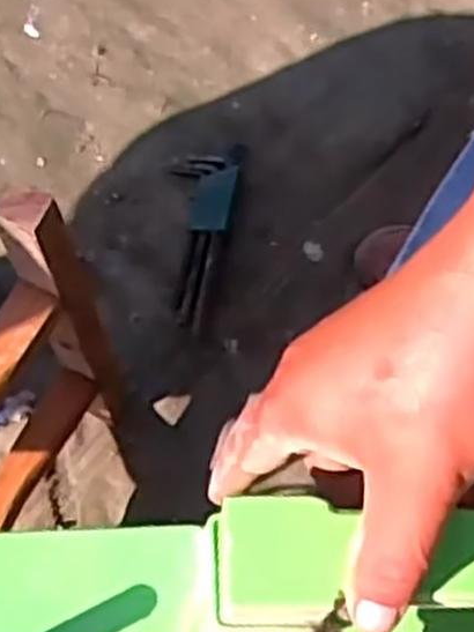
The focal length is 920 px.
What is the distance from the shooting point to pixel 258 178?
0.819m

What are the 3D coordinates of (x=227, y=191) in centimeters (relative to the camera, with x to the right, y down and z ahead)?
(-0.9, -10.9, 80.0)

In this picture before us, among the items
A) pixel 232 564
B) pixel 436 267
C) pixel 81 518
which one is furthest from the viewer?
pixel 81 518

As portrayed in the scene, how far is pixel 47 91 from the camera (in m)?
0.854

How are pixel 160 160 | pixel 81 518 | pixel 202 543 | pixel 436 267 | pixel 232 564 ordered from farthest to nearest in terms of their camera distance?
pixel 160 160, pixel 81 518, pixel 202 543, pixel 232 564, pixel 436 267

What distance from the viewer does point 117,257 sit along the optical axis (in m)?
0.784

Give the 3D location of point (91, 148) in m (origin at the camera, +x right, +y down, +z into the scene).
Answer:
(-0.134, -0.155, 0.836)

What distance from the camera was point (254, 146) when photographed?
0.834 m

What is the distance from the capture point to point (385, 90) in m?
0.867

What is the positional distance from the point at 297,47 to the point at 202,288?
0.282 m

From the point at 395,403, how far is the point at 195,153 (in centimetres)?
56.8

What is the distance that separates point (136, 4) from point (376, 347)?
712mm

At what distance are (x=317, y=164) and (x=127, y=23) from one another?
251 millimetres

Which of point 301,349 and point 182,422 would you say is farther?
point 182,422

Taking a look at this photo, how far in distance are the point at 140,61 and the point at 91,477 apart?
16.27 inches

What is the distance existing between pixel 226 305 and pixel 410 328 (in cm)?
47.9

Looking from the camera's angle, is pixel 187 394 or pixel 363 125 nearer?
pixel 187 394

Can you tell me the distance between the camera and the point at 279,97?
0.854m

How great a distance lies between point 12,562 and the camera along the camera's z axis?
0.371m

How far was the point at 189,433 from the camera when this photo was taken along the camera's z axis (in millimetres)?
725

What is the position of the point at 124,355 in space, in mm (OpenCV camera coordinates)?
(-91, 31, 746)

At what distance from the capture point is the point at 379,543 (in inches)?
12.09

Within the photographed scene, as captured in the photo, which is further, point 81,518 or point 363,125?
point 363,125
